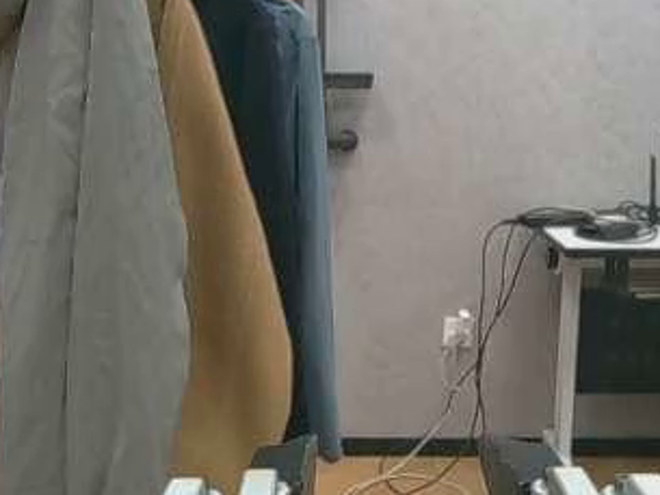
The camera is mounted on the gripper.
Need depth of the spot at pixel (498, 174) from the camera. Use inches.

94.7 in.

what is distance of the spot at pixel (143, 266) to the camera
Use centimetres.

72.0 cm.

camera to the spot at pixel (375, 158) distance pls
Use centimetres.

241.2 cm.

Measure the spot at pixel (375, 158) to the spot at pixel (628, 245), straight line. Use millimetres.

775 mm.

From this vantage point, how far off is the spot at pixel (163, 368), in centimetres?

73.3 cm.

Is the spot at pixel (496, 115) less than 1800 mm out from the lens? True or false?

False.

